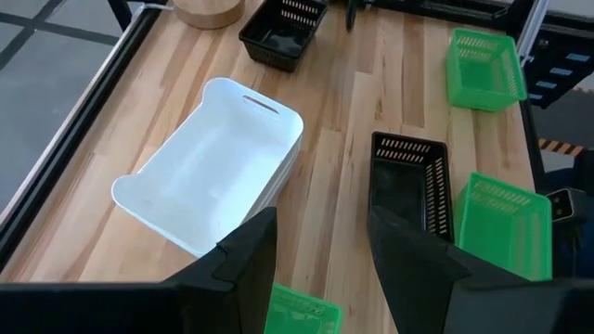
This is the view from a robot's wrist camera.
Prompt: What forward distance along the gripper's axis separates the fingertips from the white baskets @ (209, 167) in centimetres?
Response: 30.5 cm.

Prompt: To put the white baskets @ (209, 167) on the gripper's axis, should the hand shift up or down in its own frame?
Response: Down.

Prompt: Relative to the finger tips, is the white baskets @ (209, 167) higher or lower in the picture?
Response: Higher.

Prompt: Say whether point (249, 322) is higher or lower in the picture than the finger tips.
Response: Lower.

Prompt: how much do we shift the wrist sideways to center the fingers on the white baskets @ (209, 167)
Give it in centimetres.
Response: 13.9 cm to the left.

